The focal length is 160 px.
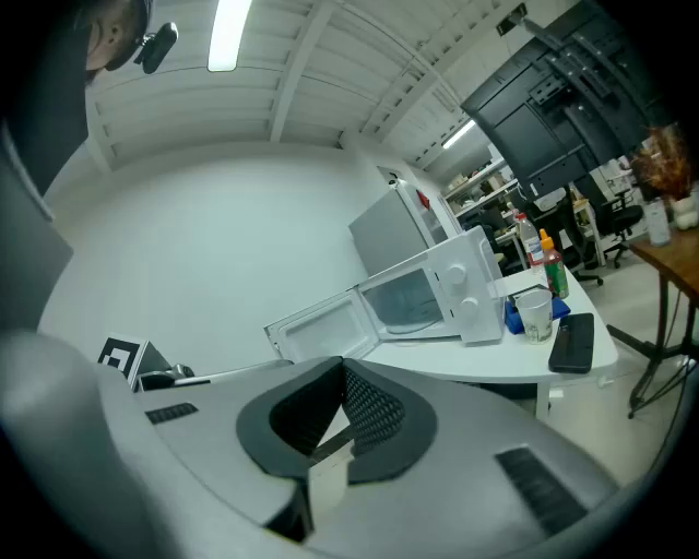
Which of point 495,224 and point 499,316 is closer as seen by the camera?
point 499,316

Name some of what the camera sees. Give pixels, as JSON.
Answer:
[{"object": "black phone", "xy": [571, 341]}, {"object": "paper cup", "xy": [534, 318]}, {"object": "blue box", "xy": [511, 320]}]

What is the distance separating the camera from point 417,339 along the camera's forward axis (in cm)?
51.8

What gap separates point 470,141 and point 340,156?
2.720 meters

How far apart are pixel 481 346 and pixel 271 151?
2130mm

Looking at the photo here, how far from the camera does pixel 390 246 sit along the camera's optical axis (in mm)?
1121

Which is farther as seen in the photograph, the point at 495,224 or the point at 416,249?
the point at 495,224

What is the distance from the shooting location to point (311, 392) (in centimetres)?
7.2

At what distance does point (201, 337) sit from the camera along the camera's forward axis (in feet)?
2.385

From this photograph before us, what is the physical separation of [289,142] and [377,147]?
1.209 meters

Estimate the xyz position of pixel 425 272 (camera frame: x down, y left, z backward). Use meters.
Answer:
(-0.010, -0.207, -0.413)

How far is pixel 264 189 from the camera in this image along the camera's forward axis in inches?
47.84

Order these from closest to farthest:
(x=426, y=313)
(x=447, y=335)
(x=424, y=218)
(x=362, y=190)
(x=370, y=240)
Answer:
(x=447, y=335)
(x=426, y=313)
(x=424, y=218)
(x=370, y=240)
(x=362, y=190)

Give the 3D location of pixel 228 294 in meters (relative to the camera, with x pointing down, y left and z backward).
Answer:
(0.108, 0.714, -0.879)

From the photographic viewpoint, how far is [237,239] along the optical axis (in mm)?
996

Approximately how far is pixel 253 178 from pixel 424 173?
11.046 feet

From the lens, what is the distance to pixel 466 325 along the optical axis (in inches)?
13.04

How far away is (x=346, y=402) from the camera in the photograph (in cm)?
9.3
